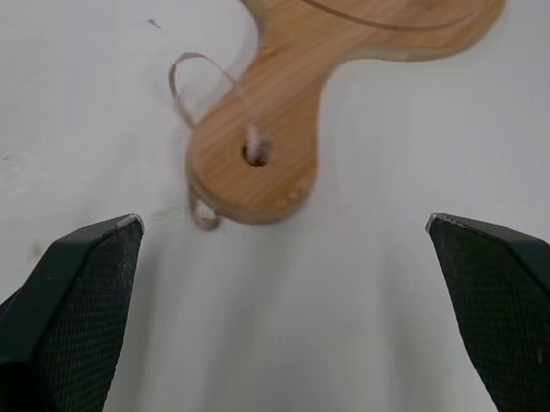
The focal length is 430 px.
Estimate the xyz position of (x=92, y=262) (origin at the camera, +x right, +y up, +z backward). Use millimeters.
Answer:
(-31, -9, -71)

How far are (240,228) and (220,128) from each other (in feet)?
0.106

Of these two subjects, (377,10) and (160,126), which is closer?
(160,126)

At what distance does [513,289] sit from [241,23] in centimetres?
13.9

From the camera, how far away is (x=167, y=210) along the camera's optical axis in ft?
0.421

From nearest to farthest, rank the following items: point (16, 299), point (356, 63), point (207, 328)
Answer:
1. point (16, 299)
2. point (207, 328)
3. point (356, 63)

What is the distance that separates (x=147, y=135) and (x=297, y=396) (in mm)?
89

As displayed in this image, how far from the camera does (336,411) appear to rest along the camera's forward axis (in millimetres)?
122

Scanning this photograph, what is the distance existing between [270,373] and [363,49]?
0.128m

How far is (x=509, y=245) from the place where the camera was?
0.075 metres

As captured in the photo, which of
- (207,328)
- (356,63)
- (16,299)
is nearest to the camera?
(16,299)

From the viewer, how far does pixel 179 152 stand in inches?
5.35

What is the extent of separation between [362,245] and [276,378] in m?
0.049

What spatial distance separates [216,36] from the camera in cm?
16.0

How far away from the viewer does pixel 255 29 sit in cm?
16.8

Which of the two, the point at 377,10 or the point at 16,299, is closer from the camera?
the point at 16,299

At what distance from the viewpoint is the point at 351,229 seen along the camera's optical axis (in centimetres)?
14.2

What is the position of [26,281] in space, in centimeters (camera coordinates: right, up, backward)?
(-3.8, -1.2, -6.5)

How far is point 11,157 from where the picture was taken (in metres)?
0.123

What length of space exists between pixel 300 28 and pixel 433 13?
0.075 metres

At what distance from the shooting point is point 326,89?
0.160 m

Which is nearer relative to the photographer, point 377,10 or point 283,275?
point 283,275

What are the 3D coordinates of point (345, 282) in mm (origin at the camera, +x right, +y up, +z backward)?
(22, -24, -135)
